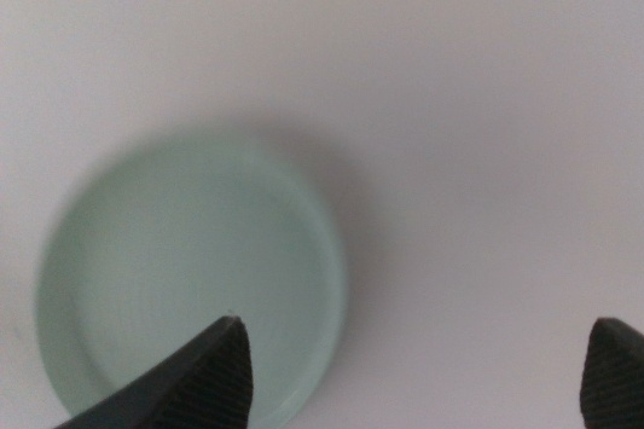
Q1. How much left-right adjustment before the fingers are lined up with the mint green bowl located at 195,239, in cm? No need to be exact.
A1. Left 13 cm

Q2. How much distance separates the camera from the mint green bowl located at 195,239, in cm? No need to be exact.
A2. Approximately 36 cm

